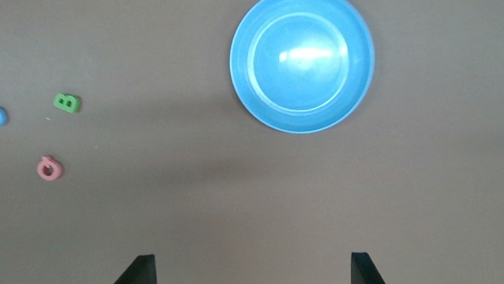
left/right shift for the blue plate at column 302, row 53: right 5 cm
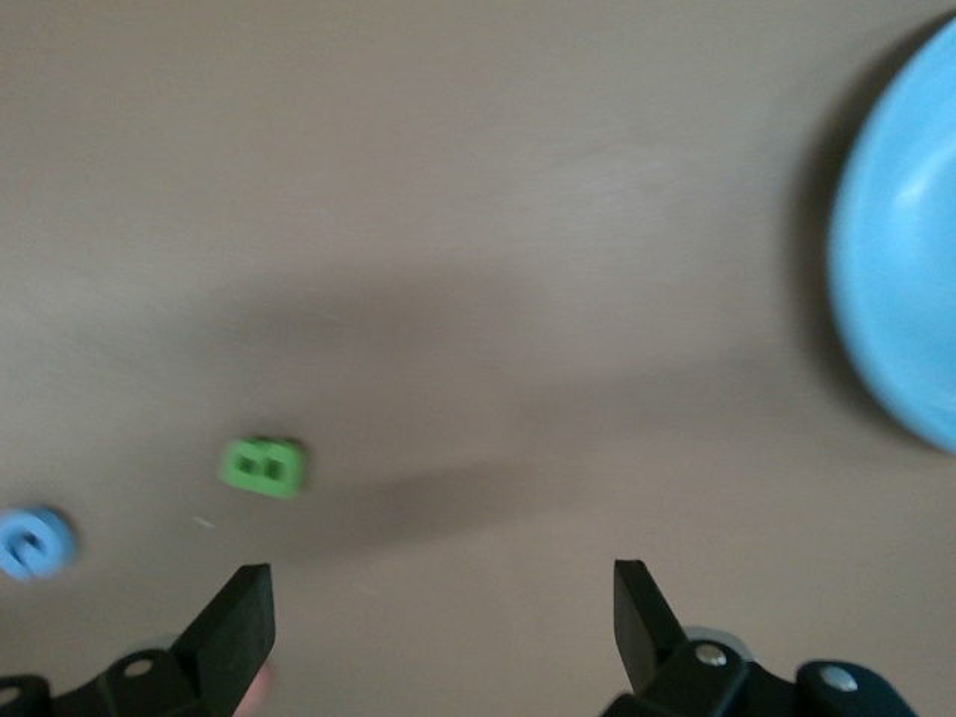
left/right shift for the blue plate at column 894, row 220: right 19 cm
